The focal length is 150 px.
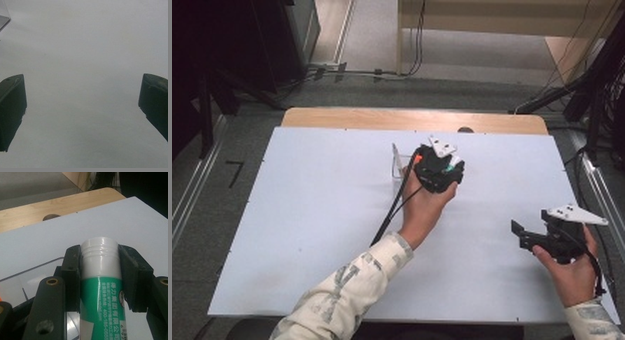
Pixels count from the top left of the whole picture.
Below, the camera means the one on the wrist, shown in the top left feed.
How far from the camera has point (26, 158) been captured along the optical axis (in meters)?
0.13

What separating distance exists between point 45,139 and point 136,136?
8.8cm

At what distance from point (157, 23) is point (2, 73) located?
0.792 ft

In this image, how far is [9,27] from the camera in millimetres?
232

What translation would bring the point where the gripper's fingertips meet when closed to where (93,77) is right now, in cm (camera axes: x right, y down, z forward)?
(1.1, -1.4, 7.3)

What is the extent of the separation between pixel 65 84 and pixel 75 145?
0.07m

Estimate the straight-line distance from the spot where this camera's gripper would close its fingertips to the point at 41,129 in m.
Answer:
0.07

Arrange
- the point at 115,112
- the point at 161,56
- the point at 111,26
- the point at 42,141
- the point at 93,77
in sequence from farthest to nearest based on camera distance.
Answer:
1. the point at 111,26
2. the point at 161,56
3. the point at 93,77
4. the point at 115,112
5. the point at 42,141

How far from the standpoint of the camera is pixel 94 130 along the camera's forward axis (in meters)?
0.15

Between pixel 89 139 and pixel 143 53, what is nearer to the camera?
pixel 89 139

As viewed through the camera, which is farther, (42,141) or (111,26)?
(111,26)

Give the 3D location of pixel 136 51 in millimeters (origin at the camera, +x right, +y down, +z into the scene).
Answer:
(72, -44, 213)

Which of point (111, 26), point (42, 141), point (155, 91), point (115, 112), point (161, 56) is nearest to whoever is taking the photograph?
point (155, 91)

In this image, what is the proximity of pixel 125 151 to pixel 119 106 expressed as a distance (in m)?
0.05

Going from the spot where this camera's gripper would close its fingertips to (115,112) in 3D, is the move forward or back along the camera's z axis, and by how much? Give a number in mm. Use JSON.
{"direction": "forward", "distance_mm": 51}

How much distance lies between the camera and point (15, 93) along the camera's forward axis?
0.08 meters

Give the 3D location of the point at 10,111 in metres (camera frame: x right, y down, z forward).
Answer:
(-0.038, 0.014, 0.075)

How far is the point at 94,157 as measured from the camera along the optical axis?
139mm

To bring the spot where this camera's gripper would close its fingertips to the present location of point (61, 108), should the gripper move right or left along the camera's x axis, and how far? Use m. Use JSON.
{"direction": "left", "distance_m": 0.024}

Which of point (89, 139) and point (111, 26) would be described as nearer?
point (89, 139)

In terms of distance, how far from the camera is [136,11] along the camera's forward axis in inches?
10.43

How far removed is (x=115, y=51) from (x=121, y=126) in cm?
10.4

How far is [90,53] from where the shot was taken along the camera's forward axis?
20.8 cm

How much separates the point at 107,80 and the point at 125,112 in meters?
0.04

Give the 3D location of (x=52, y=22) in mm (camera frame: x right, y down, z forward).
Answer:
(-52, -99, 242)

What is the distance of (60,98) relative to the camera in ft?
0.55

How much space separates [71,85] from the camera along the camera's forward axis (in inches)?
7.05
